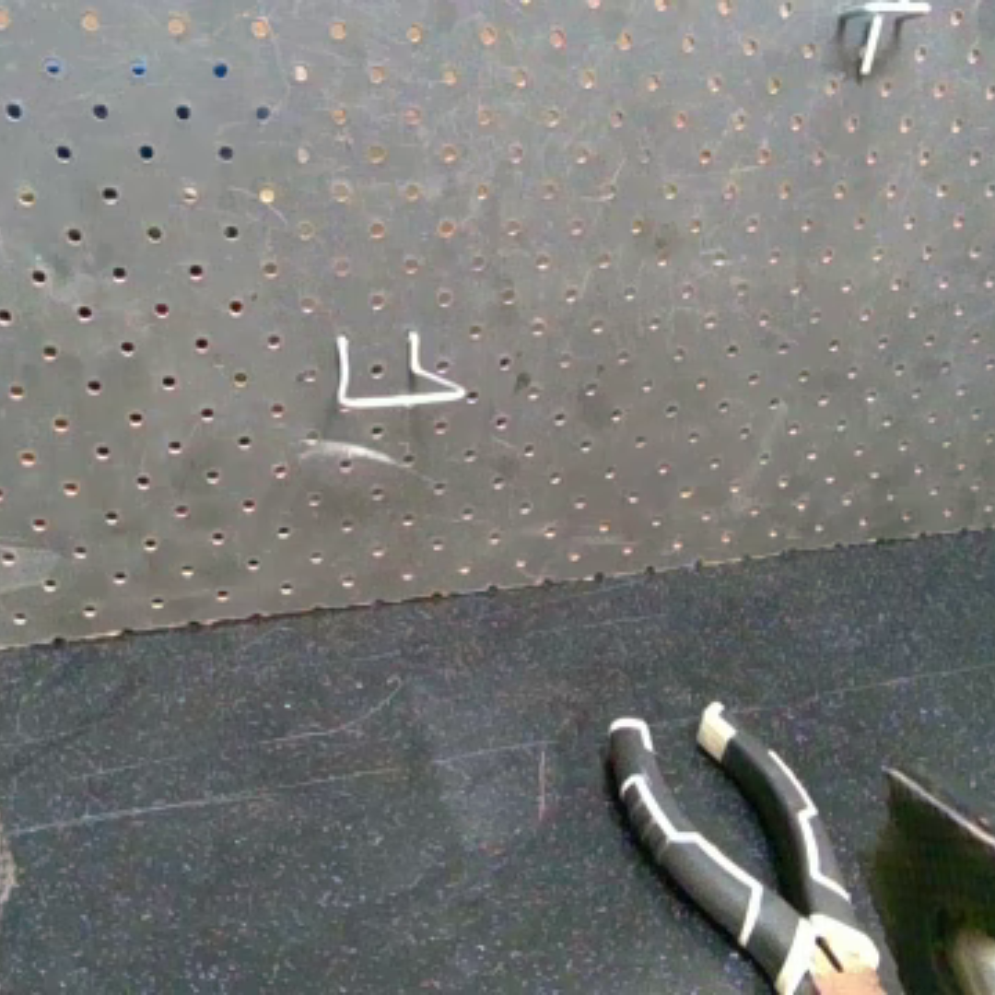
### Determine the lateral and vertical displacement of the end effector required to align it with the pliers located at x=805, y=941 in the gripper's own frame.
0.099 m right, 0.139 m down

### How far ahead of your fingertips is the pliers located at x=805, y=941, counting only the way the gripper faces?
0.097 m

